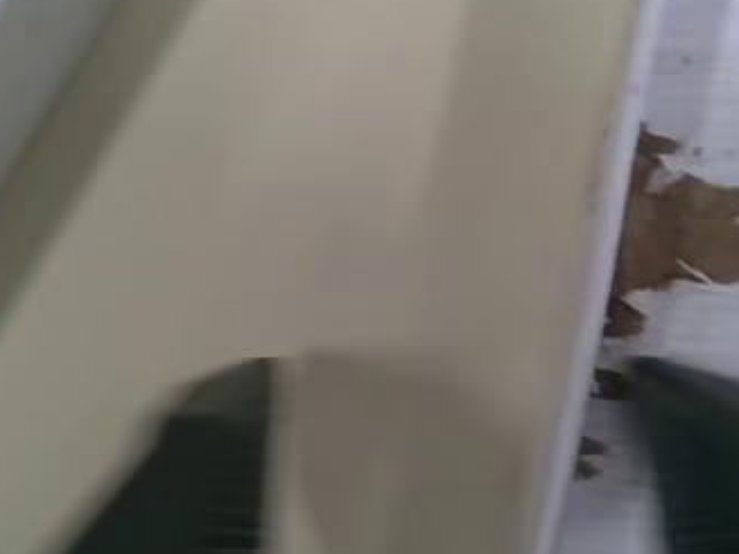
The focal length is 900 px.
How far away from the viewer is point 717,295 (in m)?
0.113

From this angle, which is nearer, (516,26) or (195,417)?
(195,417)

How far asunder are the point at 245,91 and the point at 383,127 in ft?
0.064

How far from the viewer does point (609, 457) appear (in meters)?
0.105

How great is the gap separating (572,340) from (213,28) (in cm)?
6.4

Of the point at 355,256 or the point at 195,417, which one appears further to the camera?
the point at 355,256

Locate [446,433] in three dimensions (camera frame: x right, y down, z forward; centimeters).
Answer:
(0.9, 1.9, 10.5)

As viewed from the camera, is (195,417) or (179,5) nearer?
(195,417)

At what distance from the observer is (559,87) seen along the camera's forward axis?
4.66 inches

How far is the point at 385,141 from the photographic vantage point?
118 millimetres

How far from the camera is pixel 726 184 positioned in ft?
0.381

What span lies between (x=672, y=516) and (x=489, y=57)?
0.065 meters

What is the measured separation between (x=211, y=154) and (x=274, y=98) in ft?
0.038

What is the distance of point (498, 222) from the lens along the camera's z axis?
0.371ft

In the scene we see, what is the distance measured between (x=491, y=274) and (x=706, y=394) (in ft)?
0.105

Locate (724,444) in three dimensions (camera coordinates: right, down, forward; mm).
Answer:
(32, 15, 80)

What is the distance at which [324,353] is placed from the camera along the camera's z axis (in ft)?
0.366

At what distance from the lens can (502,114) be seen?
118 millimetres

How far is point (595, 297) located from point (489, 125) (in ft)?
0.089

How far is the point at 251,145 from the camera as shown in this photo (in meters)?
0.120

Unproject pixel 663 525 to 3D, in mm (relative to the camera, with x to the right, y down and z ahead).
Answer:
(30, 25, 88)
